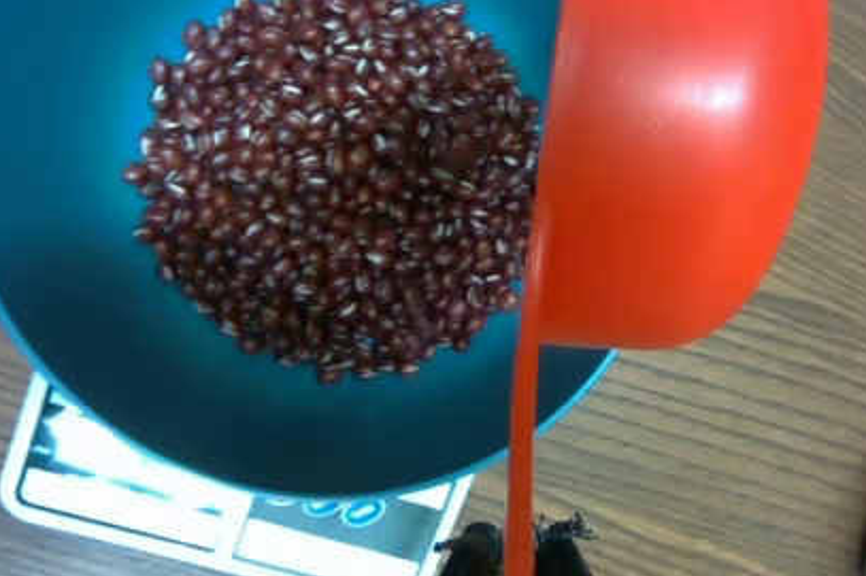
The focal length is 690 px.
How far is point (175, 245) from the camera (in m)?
0.204
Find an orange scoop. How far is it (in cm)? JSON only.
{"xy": [692, 43], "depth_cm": 8.8}
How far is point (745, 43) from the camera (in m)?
0.089
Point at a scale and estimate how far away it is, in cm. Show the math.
Location: (341, 549)
Edges: (10, 445), (433, 545)
Size in the image = √((433 - 10)² + (545 - 445)²) = 435 px
True size ≈ 14.9 cm
Distance from the camera = focal length · true size / size in the image = 690 · 14.9 / 435 = 23.6 cm
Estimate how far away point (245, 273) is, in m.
0.209
